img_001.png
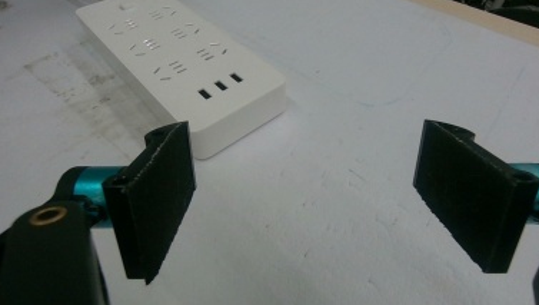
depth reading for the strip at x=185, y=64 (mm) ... 242
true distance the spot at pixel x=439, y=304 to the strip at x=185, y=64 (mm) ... 228
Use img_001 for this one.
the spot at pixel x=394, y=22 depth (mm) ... 333
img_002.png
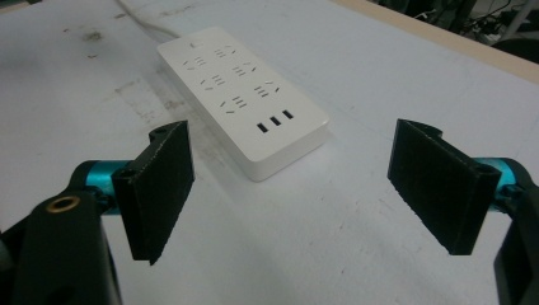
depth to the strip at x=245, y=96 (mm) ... 264
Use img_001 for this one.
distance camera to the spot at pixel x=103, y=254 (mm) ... 177
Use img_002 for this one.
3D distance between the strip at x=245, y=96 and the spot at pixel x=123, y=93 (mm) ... 155
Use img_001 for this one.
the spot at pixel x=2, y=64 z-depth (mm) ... 296
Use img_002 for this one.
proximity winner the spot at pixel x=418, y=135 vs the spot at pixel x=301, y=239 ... spot at pixel x=418, y=135
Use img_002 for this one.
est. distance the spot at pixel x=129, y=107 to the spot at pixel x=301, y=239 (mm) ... 231
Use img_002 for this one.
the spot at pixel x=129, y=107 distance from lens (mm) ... 301
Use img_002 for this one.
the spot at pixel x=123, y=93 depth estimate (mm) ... 317
